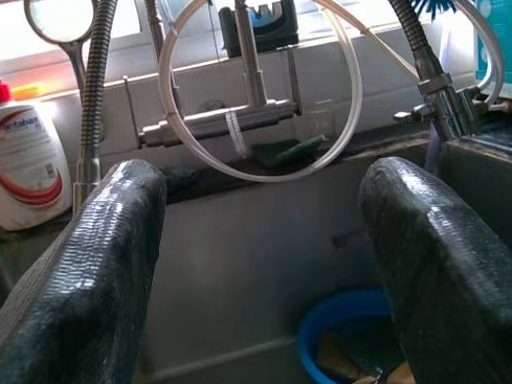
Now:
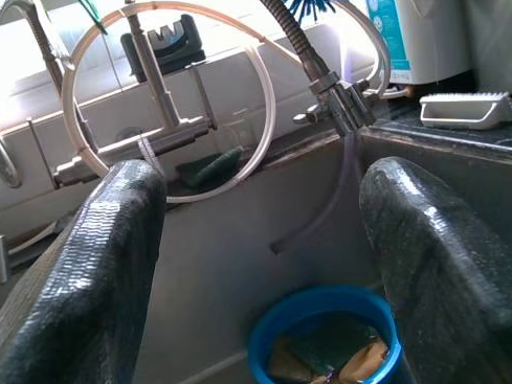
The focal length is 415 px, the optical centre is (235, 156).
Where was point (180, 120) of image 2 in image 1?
[267, 101]
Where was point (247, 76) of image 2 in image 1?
[337, 67]
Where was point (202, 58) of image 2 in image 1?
[295, 42]
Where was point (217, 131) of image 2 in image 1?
[300, 117]
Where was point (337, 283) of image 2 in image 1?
hidden
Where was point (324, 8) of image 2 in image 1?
[445, 7]
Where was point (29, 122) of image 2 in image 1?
[125, 80]
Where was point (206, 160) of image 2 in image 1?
[285, 144]
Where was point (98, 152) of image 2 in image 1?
[185, 119]
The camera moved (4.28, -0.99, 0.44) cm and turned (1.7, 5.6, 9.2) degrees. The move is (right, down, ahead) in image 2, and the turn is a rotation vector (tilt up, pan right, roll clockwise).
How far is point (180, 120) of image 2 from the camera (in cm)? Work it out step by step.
In image 1: (267, 101)
Lens distortion: small
Corrected for the turn = (267, 101) rotated by (-1.7, -5.6, -9.2) degrees = (218, 112)
Parallax in x = 218 - 180 = 38 px
Pixels from centre = 218 - 235 = -17 px
Depth = (focal length * move right - pixels from centre * move ahead) / parallax = (415 * 4.28 - (-17) * 0.44) / 38 = (1776.2 - (-7.48)) / 38 = 1783.68 / 38 = 46.9 cm
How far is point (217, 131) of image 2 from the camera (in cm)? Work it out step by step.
In image 1: (300, 117)
Lens distortion: small
Corrected for the turn = (300, 117) rotated by (-1.7, -5.6, -9.2) degrees = (253, 123)
Parallax in x = 253 - 217 = 36 px
Pixels from centre = 253 - 235 = 18 px
Depth = (focal length * move right - pixels from centre * move ahead) / parallax = (415 * 4.28 - 18 * 0.44) / 36 = (1776.2 - 7.92) / 36 = 1768.28 / 36 = 49.1 cm
